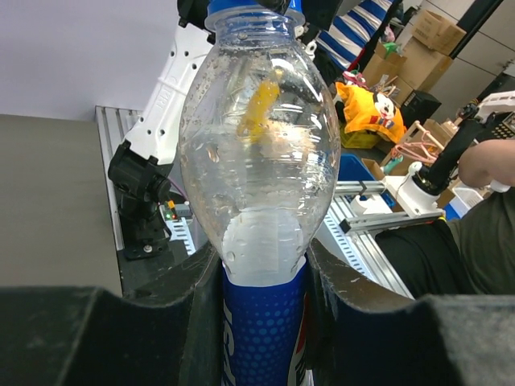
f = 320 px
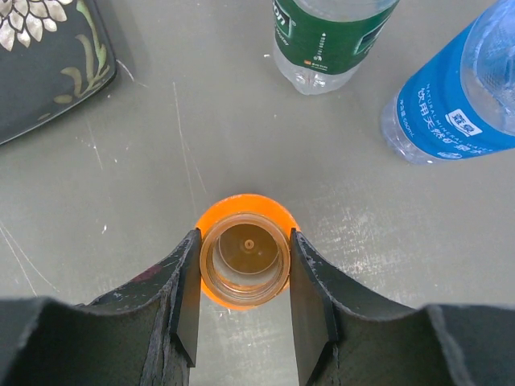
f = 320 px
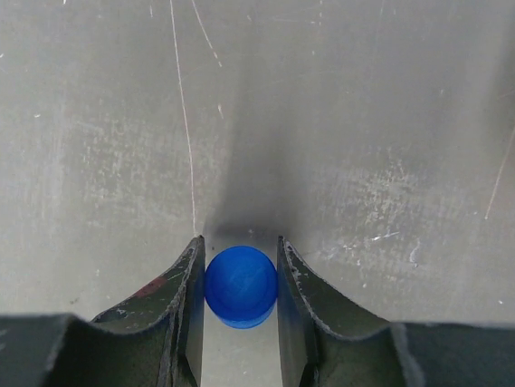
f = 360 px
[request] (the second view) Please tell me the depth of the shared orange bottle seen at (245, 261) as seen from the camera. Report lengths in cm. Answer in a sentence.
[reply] Looking through the camera, the shared orange bottle seen at (245, 261) is about 16.3 centimetres away.
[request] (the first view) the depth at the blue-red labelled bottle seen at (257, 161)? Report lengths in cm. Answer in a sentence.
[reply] From where the picture was taken, the blue-red labelled bottle seen at (257, 161) is about 8.5 centimetres away.
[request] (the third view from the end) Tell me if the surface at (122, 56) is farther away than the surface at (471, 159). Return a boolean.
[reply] false
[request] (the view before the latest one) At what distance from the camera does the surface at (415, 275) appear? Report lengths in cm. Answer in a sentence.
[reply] Along the camera's viewing axis, the surface at (415, 275) is 23.7 centimetres out.
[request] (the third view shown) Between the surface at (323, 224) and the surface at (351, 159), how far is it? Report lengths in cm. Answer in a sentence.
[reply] The surface at (323, 224) lies at a distance from the surface at (351, 159) of about 2.9 centimetres.
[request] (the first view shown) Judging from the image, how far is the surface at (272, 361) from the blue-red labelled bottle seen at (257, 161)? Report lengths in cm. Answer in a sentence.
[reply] The straight-line distance between the surface at (272, 361) and the blue-red labelled bottle seen at (257, 161) is 6.2 centimetres.
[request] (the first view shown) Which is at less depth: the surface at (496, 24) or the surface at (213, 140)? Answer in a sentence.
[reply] Weighing the surface at (496, 24) against the surface at (213, 140) for camera distance, the nearer is the surface at (213, 140).
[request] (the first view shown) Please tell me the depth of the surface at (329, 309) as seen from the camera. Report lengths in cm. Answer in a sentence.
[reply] From the look of it, the surface at (329, 309) is 7.2 centimetres from the camera.
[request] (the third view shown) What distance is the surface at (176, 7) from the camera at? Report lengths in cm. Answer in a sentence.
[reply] Measured from the camera, the surface at (176, 7) is 14.1 centimetres away.
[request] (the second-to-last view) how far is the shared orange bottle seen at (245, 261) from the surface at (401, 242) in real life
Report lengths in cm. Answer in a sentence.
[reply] A string stretched from the surface at (401, 242) to the shared orange bottle seen at (245, 261) would measure 13.8 centimetres.
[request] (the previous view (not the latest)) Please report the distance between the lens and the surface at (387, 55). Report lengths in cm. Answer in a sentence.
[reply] Relative to the camera, the surface at (387, 55) sits at a depth of 24.7 centimetres.
